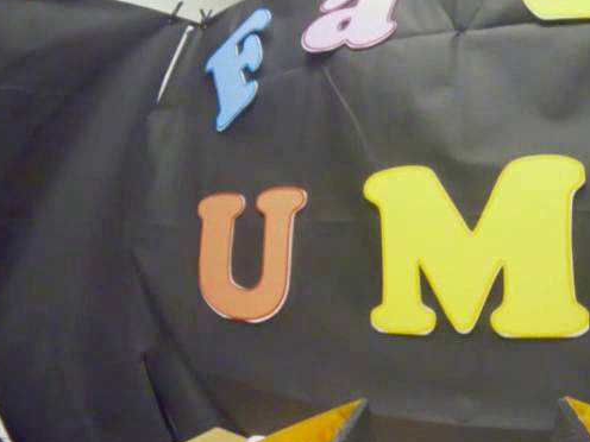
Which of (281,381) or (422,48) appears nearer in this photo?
(422,48)

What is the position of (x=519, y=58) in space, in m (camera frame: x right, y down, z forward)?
(0.329, -0.314, 0.488)

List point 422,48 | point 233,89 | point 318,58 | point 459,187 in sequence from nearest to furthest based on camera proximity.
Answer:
point 459,187
point 422,48
point 318,58
point 233,89

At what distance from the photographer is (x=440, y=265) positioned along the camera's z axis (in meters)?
0.54

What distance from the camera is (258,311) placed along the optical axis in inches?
29.92

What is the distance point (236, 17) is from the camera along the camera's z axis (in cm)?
102.0

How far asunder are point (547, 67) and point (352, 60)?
0.37 m

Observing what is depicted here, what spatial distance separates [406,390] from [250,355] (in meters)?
0.35

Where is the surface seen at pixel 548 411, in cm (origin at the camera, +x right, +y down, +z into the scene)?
(34.3, 33.2, 40.3)

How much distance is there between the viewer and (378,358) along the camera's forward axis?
593 millimetres

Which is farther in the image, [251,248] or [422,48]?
[251,248]

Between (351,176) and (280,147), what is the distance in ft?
0.67

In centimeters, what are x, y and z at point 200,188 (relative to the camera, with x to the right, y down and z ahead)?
(-24.6, -9.1, 94.0)

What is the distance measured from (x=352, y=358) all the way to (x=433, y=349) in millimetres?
150

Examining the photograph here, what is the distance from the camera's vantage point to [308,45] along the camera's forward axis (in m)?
0.78

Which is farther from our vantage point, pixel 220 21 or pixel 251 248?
pixel 220 21

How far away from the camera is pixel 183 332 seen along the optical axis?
0.91m

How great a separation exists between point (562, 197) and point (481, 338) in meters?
0.27

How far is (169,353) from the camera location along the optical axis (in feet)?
3.15

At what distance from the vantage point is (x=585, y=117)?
41.2cm

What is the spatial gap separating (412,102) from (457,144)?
0.408 ft

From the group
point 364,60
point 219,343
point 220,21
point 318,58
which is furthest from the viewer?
point 220,21

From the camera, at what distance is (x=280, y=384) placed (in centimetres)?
71.7
